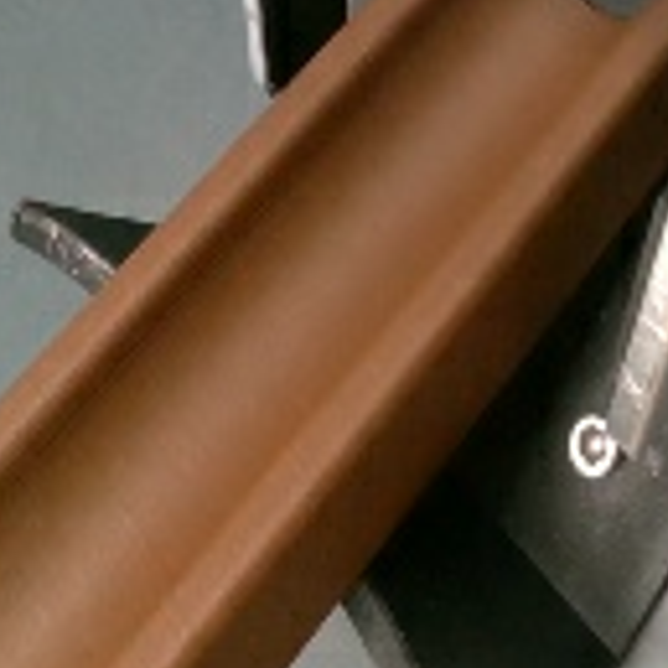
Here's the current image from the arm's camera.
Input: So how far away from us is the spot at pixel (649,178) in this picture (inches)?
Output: About 5.7 inches.
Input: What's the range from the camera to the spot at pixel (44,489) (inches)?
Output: About 5.1 inches.
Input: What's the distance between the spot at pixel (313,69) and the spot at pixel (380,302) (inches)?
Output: About 1.3 inches.
